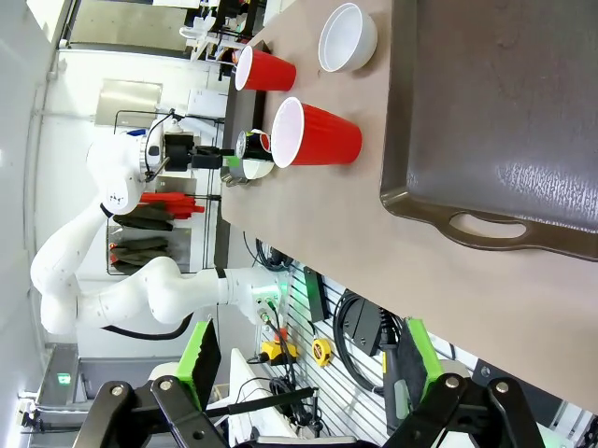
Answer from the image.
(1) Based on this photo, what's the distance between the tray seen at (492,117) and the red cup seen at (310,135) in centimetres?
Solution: 22.0
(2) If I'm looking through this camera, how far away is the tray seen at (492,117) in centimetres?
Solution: 28.0
